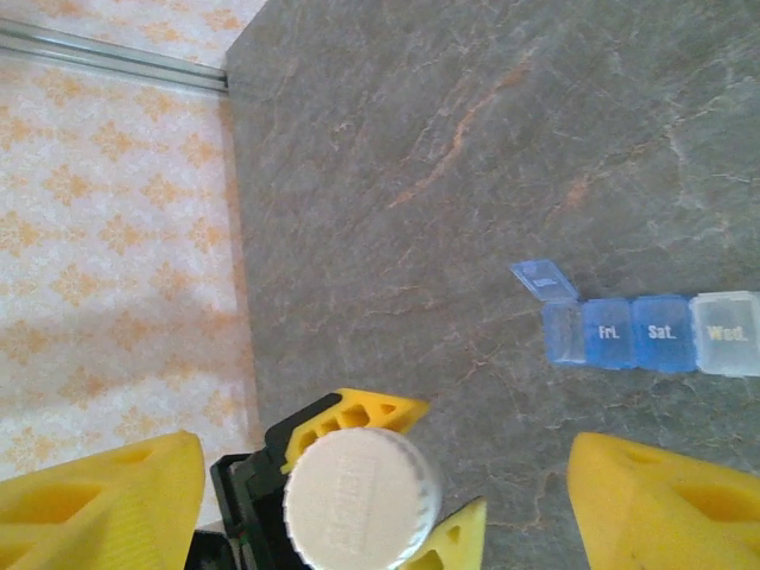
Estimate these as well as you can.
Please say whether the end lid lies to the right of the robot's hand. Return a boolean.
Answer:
True
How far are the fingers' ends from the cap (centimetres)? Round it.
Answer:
5 cm
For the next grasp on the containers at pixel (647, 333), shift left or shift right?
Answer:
Right
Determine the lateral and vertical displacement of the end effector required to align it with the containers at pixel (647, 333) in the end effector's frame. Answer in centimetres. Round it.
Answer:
14 cm to the right, 6 cm down
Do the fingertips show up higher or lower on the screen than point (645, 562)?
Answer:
Higher
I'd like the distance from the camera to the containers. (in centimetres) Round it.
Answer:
25 cm
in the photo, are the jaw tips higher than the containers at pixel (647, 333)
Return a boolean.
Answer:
False
